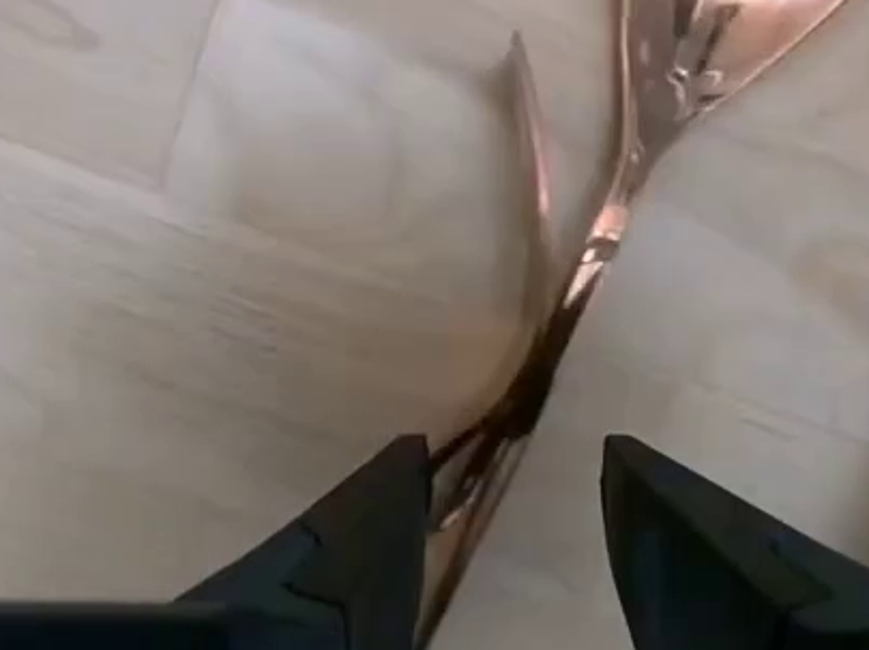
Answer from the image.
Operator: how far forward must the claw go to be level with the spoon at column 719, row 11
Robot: 2.3 cm
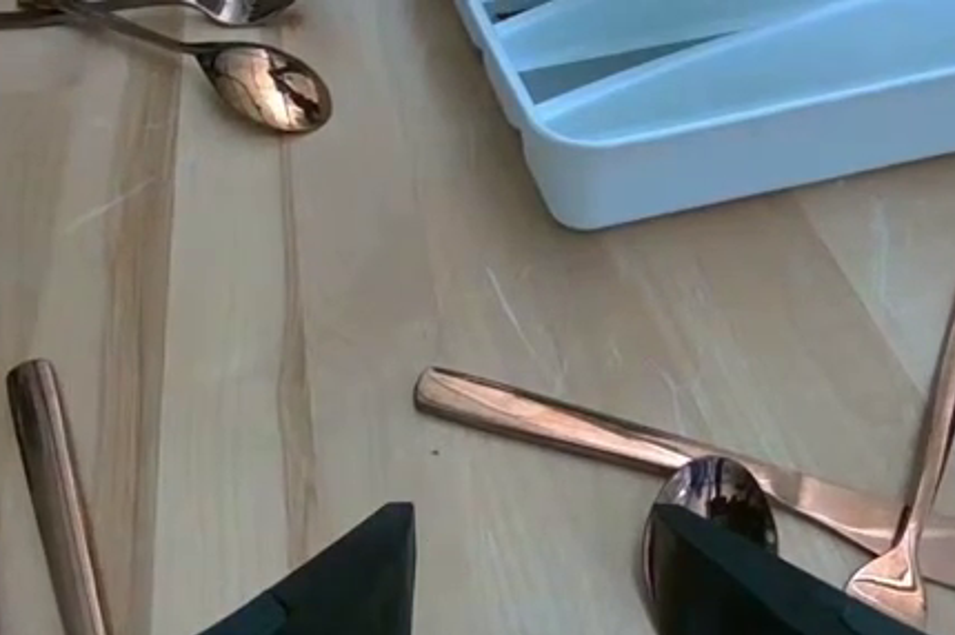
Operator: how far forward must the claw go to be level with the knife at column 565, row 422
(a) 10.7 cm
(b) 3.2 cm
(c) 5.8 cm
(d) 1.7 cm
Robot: a
